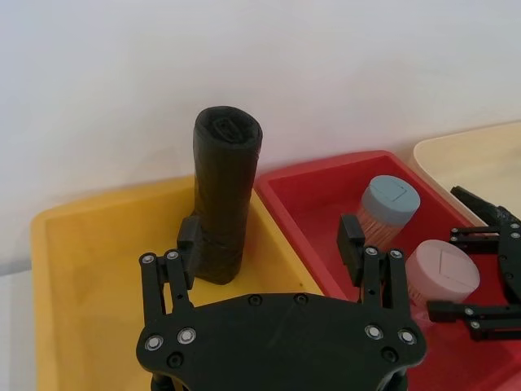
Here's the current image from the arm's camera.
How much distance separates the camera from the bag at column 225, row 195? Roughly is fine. About 22 cm
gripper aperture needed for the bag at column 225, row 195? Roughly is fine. About 4 cm
